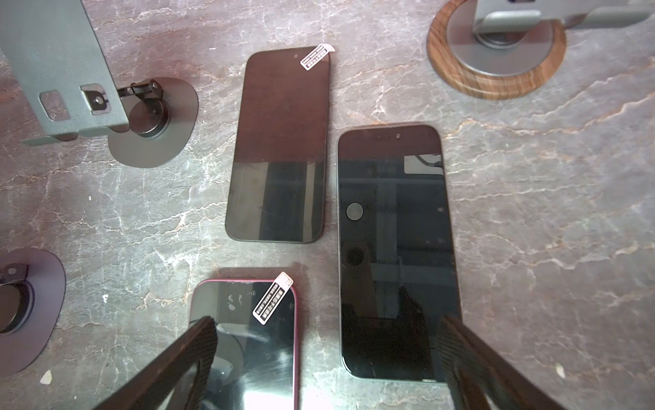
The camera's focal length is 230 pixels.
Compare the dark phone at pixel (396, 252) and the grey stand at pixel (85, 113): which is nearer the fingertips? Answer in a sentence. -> The dark phone is the closer one.
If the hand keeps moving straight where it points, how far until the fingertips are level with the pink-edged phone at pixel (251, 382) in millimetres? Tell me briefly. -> Something like 14 millimetres.
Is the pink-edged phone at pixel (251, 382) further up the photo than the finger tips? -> No.
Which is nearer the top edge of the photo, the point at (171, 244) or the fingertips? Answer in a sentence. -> The point at (171, 244) is nearer the top of the photo than the fingertips.
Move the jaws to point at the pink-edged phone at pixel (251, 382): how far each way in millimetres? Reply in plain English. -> 41 millimetres to the left and 63 millimetres down in the end effector's frame.
